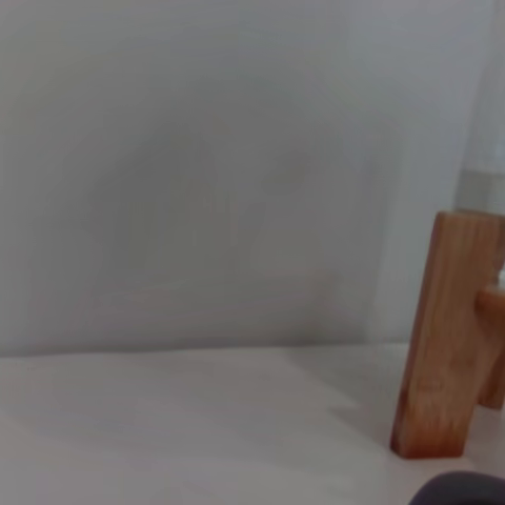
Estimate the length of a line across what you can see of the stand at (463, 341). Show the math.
Physical size ≈ 14.0 cm
Opposite edges: (440, 457), (489, 214)
Size in the image = √((489 − 440)² + (457 − 214)²) = 248 px
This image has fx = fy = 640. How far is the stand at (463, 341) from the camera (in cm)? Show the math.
Depth = focal length × physical size ÷ size in the image = 640 × 14.0 ÷ 248 = 36.1 cm
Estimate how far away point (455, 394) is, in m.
0.362
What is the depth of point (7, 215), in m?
0.439
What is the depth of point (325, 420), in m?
0.406
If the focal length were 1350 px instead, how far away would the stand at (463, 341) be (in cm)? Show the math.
Depth = focal length × physical size ÷ size in the image = 1350 × 14.0 ÷ 248 = 76.2 cm
